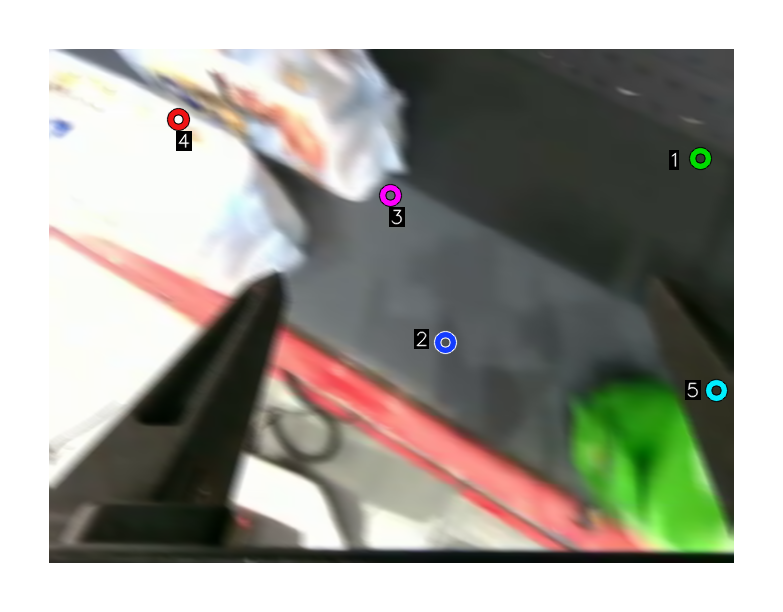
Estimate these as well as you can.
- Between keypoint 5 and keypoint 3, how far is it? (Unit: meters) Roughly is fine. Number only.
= 0.29
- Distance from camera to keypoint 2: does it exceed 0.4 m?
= No
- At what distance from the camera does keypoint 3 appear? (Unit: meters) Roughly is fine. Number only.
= 0.35
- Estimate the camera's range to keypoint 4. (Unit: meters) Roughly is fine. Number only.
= 0.28
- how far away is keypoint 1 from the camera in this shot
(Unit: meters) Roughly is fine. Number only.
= 0.35
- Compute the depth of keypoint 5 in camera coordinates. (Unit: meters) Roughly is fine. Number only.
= 0.09
